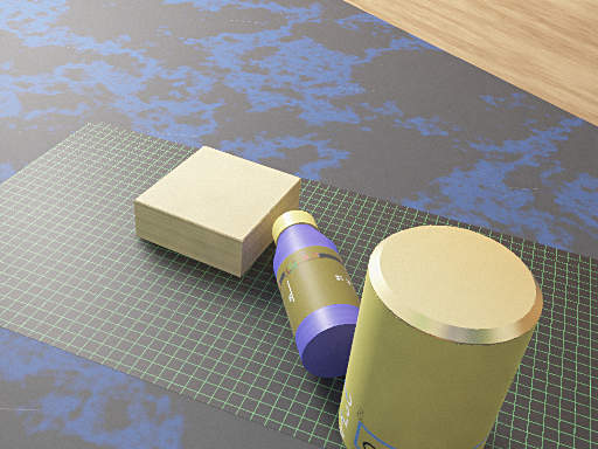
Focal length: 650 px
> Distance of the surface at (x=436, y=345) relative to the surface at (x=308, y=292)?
4.7 inches.
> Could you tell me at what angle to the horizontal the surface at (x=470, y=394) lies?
90 degrees.
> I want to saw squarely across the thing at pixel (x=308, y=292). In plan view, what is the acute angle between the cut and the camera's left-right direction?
17 degrees.
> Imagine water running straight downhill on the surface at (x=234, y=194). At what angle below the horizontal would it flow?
0 degrees.
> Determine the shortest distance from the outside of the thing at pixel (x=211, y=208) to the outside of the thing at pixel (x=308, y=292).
0.2 inches.
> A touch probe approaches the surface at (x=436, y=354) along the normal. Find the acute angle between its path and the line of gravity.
90 degrees.
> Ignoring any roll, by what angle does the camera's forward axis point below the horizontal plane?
37 degrees.
